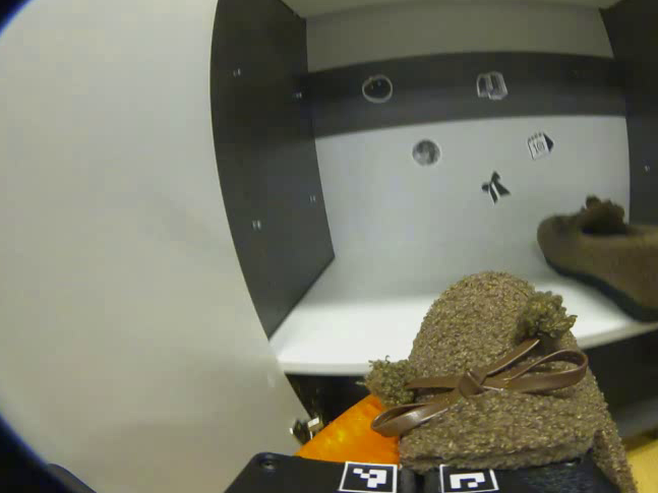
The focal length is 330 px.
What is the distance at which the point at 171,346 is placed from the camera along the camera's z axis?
14.6cm

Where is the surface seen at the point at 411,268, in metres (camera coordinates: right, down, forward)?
(0.101, 0.032, 0.392)

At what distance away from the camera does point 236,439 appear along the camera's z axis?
166 mm

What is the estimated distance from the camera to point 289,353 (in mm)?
253

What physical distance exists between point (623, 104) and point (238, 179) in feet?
1.754

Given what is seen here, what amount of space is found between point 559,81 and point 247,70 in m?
0.418

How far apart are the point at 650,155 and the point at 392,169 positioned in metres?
0.376

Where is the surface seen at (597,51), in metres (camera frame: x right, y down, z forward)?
(0.377, -0.353, 0.281)

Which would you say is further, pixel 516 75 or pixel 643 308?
pixel 516 75

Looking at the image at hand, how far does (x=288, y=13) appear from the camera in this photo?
327 mm

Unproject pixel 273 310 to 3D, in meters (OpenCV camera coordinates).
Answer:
(-0.053, 0.065, 0.290)

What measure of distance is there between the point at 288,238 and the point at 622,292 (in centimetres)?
31.8

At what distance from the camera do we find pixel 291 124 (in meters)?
0.364

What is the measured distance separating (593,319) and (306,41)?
52.9 cm

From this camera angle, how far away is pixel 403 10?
13.77 inches

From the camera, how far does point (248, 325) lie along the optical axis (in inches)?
8.59

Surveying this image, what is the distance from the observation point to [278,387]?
233 millimetres

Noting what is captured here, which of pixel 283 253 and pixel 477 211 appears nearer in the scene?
pixel 283 253

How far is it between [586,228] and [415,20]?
1.303ft

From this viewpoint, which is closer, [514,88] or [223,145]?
[223,145]

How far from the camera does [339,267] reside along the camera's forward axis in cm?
44.2
